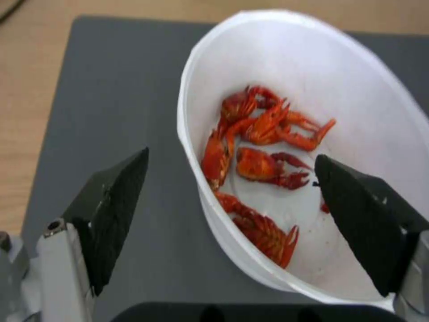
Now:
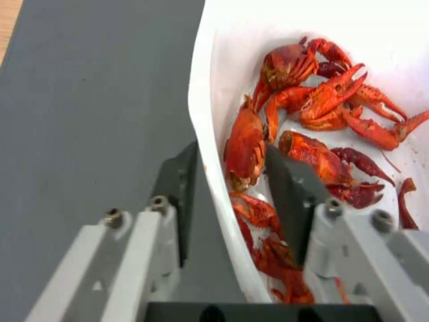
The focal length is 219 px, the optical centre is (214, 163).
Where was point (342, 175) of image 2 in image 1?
[278, 169]
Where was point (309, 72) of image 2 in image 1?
[252, 108]
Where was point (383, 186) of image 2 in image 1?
[308, 173]
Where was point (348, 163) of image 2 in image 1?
[282, 162]
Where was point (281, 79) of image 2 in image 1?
[234, 115]
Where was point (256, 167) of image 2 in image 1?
[221, 172]
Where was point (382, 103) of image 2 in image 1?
[303, 121]
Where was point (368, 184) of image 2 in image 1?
[296, 173]
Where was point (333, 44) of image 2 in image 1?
[265, 89]
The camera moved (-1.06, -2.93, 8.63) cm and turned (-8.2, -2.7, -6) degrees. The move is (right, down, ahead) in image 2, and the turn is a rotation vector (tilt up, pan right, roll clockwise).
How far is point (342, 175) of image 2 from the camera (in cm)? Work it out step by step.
In image 1: (278, 169)
Lens distortion: small
Without the rotation = (278, 169) rotated by (8.2, 2.7, 6) degrees = (290, 145)
Shift in x = 290 - 342 = -52 px
Pixels from centre = 290 - 214 = 76 px
Depth = (focal length * move right - pixels from centre * move ahead) / shift = (219 * (-1.06) - 76 * 8.63) / (-52) = (-232.14 - 655.88) / (-52) = -888.02 / (-52) = 17.1 cm
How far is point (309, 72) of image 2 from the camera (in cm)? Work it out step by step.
In image 1: (252, 108)
Lens distortion: small, but non-square pixels can throw off triangulation
Depth: about 18.3 cm
